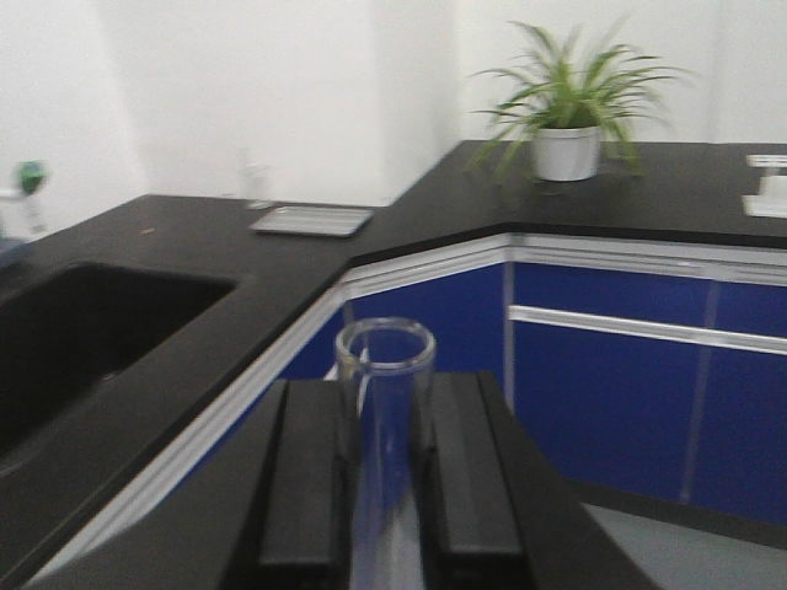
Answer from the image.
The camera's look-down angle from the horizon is 27 degrees.
